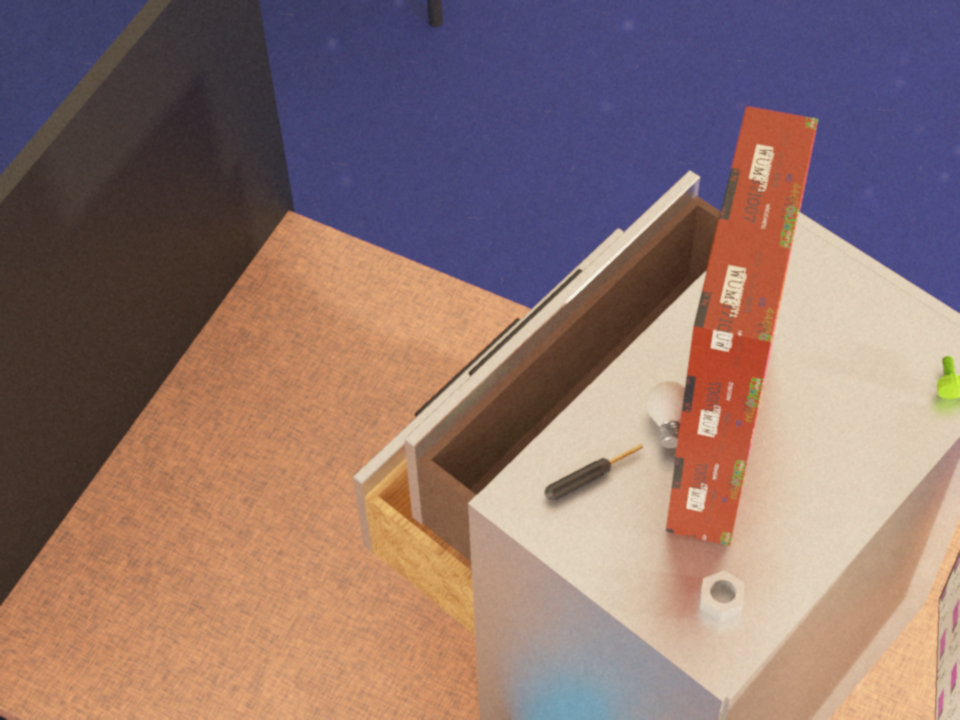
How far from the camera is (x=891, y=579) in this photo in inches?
64.93

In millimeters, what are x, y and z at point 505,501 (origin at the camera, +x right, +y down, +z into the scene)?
(21, 115, 1470)

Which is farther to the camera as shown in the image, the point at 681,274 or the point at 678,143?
the point at 678,143

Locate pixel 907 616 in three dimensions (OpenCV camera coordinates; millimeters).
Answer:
(444, 267, 1874)

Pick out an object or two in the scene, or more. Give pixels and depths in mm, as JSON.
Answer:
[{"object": "bolt", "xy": [949, 380], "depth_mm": 1500}, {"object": "screwdriver", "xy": [584, 476], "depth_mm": 1466}]

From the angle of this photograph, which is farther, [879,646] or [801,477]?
[879,646]

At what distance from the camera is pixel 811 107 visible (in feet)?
10.969

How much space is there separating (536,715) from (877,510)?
0.423 meters

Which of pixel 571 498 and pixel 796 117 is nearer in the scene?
pixel 796 117

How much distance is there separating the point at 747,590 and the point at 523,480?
0.203 metres

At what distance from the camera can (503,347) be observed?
1571mm

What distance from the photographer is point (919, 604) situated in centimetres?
189.3

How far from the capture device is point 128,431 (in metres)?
2.067

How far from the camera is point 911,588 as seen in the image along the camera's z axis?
178.1 cm

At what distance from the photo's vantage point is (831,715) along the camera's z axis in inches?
73.03

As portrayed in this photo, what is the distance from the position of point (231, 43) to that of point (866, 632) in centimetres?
89.9

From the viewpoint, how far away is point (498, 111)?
11.003 ft

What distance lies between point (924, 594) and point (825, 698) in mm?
198
